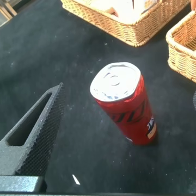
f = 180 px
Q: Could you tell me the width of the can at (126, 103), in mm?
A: roughly 53 millimeters
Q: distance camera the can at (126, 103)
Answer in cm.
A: roughly 19 centimeters
